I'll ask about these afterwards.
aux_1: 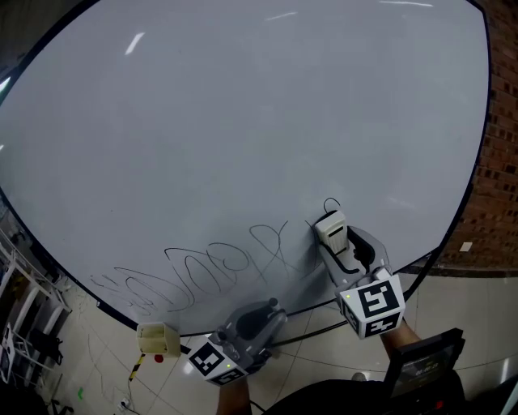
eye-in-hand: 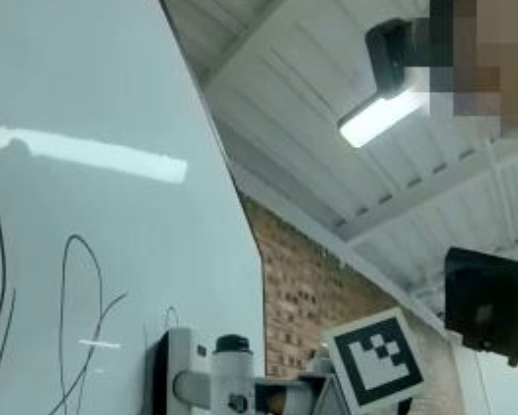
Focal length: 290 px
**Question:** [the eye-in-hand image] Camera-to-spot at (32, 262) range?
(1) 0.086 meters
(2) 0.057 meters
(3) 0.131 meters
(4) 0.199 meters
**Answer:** 3

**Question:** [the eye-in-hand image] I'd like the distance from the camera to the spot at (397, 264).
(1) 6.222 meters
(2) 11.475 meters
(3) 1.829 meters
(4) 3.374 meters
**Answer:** 4

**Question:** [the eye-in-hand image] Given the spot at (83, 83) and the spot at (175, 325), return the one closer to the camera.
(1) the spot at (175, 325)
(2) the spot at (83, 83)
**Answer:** 2

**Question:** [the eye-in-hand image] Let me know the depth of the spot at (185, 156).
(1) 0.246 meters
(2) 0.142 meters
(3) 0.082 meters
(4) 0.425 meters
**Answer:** 4

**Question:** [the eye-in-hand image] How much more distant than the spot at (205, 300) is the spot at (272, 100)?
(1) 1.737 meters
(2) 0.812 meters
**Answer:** 1

